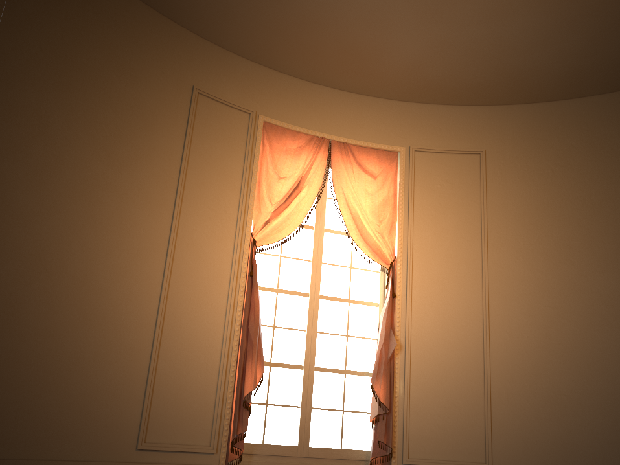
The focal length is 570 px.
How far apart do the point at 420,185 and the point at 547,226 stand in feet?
3.84

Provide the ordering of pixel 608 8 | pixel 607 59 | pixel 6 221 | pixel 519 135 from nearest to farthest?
pixel 6 221 → pixel 608 8 → pixel 607 59 → pixel 519 135

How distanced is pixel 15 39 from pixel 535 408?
4.53 m

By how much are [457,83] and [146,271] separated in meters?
3.18

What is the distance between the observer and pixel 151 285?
13.6 ft

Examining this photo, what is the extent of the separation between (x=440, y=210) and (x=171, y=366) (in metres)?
2.69

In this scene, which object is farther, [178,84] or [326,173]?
[326,173]

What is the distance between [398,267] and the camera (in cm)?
498

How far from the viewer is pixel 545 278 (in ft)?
15.8

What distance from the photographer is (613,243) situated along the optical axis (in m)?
4.70

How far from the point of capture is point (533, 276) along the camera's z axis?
484 centimetres

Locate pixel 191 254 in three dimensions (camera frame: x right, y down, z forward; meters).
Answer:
(-0.90, 0.17, 4.39)

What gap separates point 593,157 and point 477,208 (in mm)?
1103

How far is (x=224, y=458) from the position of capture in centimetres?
409

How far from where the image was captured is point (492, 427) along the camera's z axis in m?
4.48

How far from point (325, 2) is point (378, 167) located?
1.53m

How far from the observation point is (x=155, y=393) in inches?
156

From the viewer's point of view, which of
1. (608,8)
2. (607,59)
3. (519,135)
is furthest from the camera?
(519,135)

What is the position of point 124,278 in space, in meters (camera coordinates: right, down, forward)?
(-1.28, 0.32, 4.02)

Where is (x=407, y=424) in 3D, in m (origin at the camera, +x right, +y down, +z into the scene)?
(0.78, 1.54, 4.51)

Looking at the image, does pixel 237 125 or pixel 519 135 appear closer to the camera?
pixel 237 125

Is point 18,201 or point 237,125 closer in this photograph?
point 18,201

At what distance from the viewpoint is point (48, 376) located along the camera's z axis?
352 cm
